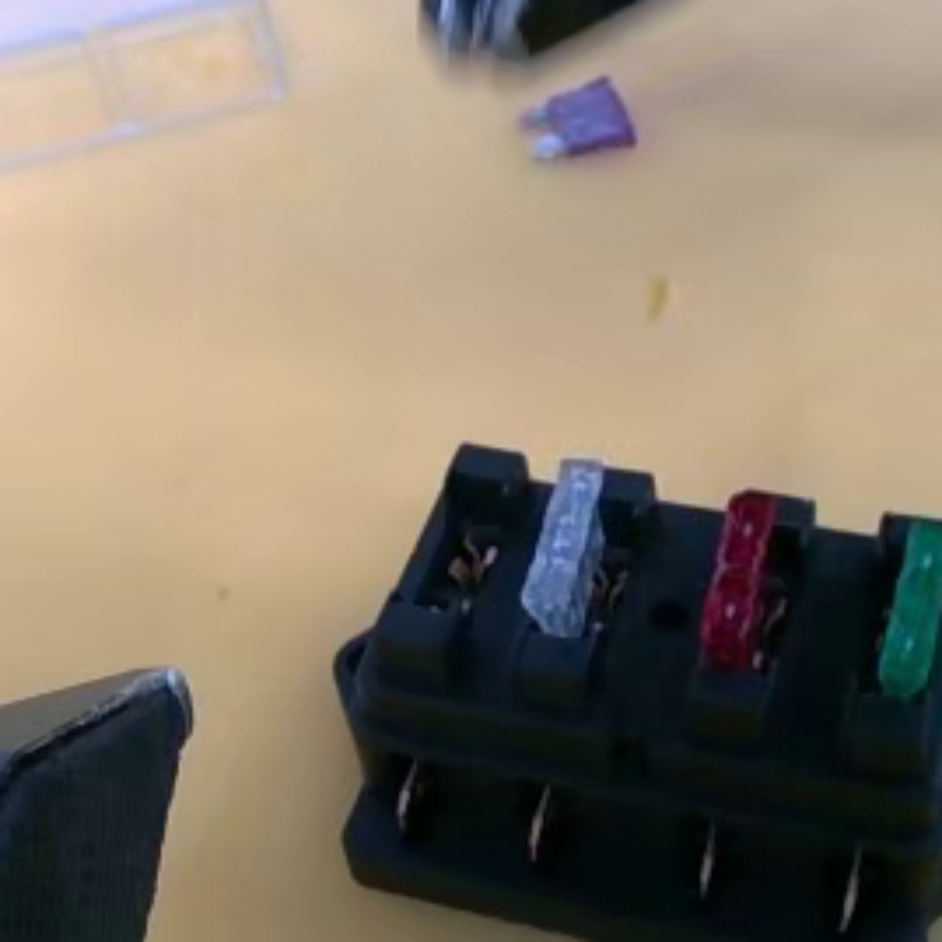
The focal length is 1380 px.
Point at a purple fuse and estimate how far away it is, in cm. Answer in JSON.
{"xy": [586, 117], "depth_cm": 25.3}
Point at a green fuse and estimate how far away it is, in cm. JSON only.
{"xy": [915, 600], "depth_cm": 13.0}
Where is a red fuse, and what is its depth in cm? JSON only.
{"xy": [747, 572], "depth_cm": 13.2}
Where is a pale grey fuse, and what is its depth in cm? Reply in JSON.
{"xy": [565, 544], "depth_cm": 13.6}
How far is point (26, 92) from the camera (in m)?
0.272
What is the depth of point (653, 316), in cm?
21.9
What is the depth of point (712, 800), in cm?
13.5
